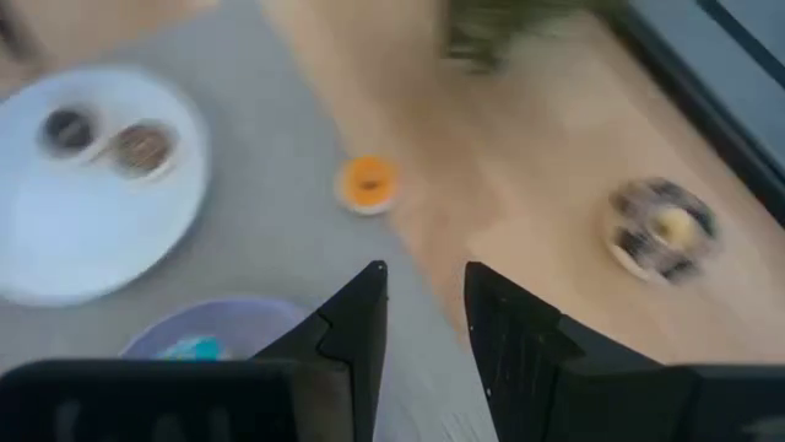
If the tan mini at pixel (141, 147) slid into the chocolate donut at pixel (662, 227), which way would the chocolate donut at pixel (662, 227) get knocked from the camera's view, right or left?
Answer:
Right
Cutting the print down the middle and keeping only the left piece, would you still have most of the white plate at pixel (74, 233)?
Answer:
Yes
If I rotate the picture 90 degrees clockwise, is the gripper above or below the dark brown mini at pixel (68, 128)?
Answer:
Below
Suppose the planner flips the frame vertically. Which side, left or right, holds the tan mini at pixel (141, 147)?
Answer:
Left
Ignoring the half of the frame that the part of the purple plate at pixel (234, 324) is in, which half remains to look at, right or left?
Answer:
Right
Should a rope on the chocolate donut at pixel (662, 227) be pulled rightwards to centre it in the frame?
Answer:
No
